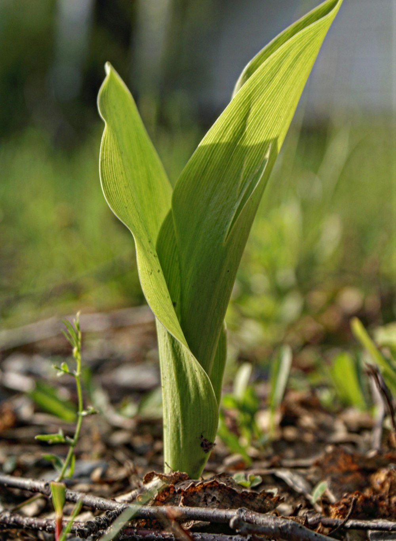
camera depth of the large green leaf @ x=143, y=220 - 20.1 centimeters
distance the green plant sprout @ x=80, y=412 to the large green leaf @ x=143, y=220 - 6.4 centimeters
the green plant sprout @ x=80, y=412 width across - 2.0 centimeters
